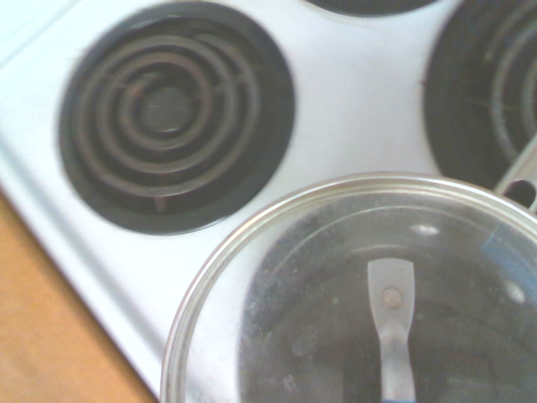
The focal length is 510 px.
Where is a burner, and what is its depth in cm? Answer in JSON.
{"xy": [178, 112], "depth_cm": 38.0}
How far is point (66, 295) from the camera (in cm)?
35.8
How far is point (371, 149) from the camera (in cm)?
36.5
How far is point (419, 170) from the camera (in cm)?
35.8
